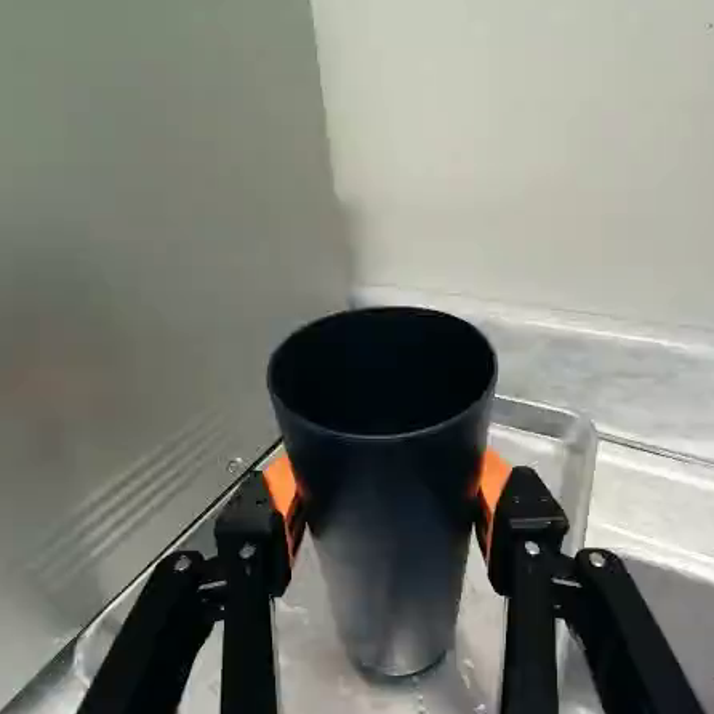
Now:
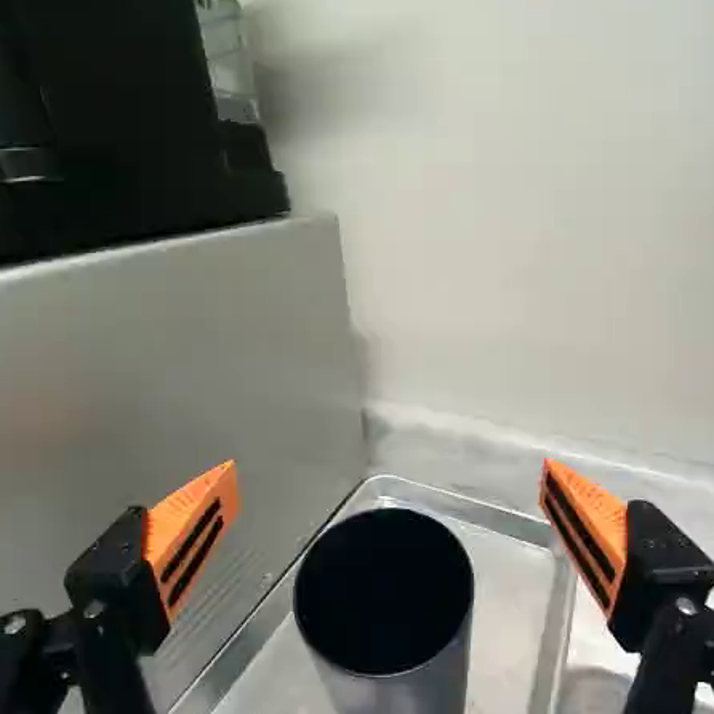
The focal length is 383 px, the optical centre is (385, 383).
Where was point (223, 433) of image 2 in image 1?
[160, 259]
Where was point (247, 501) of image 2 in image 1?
[207, 369]
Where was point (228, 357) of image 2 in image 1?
[158, 150]
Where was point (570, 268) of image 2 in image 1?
[611, 76]
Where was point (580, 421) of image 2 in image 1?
[605, 293]
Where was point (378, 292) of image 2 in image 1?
[367, 140]
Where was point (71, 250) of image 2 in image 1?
out of view
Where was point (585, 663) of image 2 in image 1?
[602, 550]
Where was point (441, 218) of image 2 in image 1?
[446, 20]
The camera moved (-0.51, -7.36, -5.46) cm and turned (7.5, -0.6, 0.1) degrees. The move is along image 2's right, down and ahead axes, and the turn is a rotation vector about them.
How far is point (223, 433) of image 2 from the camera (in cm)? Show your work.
Same point in image 1: (160, 259)
Lens distortion: small
Corrected for the turn = (160, 259) rotated by (-7.5, 0.6, -0.1) degrees = (172, 313)
Disparity in y = 313 - 433 = -120 px
Pixels from centre = 313 - 383 = -70 px
Depth = (focal length * move down - pixels from centre * move ahead) / disparity = (383 * (-7.36) - (-70) * (-5.46)) / (-120) = (-2818.88 - 382.2) / (-120) = -3201.08 / (-120) = 26.7 cm
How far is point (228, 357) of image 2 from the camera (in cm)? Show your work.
Same point in image 1: (158, 150)
Lens distortion: small
Corrected for the turn = (158, 150) rotated by (-7.5, 0.6, -0.1) degrees = (178, 215)
Disparity in y = 215 - 357 = -142 px
Pixels from centre = 215 - 383 = -168 px
Depth = (focal length * move down - pixels from centre * move ahead) / disparity = (383 * (-7.36) - (-168) * (-5.46)) / (-142) = (-2818.88 - 917.28) / (-142) = -3736.16 / (-142) = 26.3 cm
